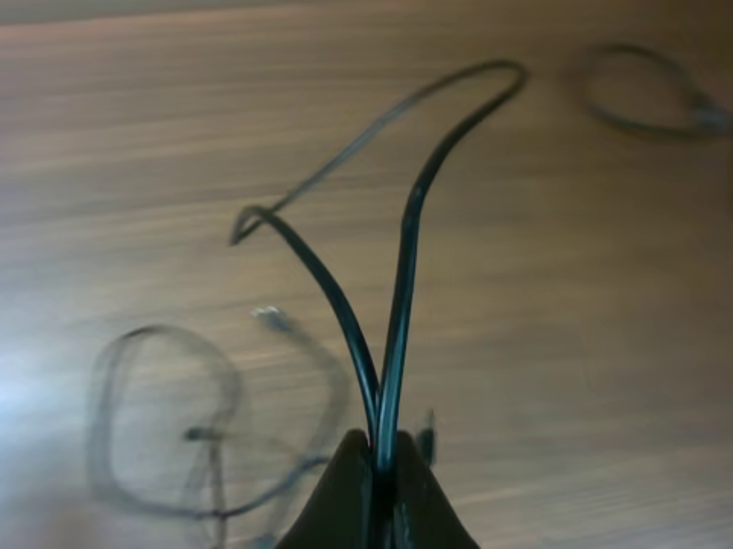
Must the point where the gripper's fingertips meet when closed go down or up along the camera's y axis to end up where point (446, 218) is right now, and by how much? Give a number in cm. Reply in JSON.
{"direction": "up", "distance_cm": 8.5}

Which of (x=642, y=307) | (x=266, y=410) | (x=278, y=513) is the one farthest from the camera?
(x=642, y=307)

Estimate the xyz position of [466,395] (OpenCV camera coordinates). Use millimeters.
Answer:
(79, 95, 387)

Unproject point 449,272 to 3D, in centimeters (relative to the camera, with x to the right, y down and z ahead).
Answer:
(7.2, -0.2, 42.5)

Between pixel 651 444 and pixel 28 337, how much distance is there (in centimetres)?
49.6

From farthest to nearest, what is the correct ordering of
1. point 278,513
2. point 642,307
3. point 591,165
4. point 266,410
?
point 591,165
point 642,307
point 266,410
point 278,513

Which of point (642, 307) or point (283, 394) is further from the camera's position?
point (642, 307)

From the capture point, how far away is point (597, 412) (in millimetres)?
386

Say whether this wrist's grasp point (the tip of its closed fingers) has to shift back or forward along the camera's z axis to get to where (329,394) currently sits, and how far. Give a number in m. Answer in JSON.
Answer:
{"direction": "forward", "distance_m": 0.290}

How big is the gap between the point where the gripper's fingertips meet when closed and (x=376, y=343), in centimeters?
30.7

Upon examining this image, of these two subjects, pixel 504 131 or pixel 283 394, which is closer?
pixel 283 394

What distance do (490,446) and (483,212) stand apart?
0.660ft

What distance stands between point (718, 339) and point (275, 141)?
430 mm

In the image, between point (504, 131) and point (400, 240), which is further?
point (504, 131)

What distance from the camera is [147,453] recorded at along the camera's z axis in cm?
36.6

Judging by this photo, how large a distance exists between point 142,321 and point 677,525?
0.439m

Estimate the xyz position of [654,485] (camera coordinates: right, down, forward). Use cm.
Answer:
(21.9, 16.1, 36.7)

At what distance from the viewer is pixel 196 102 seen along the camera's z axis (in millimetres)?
481

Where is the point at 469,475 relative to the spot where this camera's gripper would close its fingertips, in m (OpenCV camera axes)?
(0.075, 0.115, 0.272)

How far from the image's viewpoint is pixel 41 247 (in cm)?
42.2

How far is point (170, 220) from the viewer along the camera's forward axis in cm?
43.5

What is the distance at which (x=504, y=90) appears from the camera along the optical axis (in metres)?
0.499

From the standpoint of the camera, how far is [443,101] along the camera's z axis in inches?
19.36

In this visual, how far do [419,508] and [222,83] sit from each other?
503 millimetres

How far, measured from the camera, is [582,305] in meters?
0.418

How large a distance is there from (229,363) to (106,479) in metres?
0.116

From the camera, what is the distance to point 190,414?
0.377 meters
